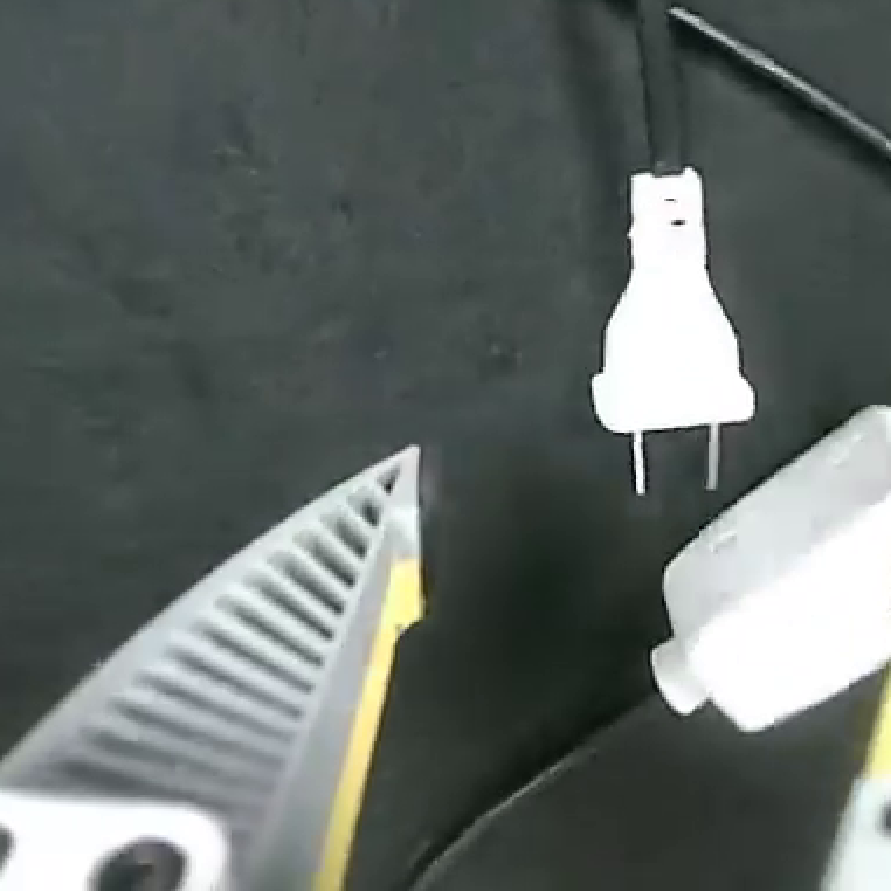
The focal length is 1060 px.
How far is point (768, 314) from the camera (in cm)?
17.4
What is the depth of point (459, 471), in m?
0.174
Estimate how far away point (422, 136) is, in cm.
16.4
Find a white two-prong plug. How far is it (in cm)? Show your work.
Location: (670, 375)
Edges: (604, 349), (729, 318)
Size in pixels = √((729 - 604)² + (349 - 318)²) = 129 px
Physical size ≈ 1.9 cm
Depth = focal length · physical size / size in pixels = 1060 · 1.9 / 129 = 15.6 cm
